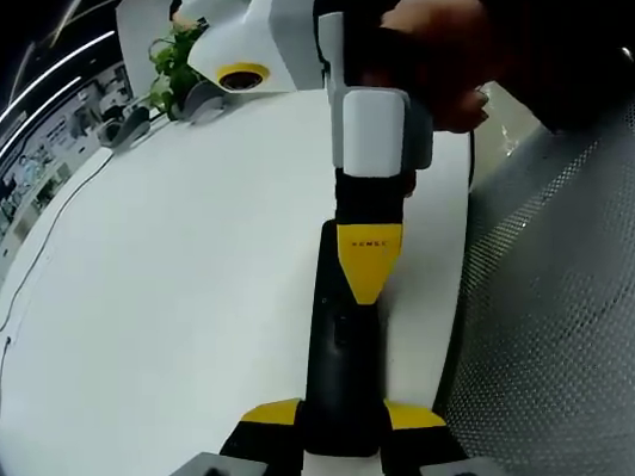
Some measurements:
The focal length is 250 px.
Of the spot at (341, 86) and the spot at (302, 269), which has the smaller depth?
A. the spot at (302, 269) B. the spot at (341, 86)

B

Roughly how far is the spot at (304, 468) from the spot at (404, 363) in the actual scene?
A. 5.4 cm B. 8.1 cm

B

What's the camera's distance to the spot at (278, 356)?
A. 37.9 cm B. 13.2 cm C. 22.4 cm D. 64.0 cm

B

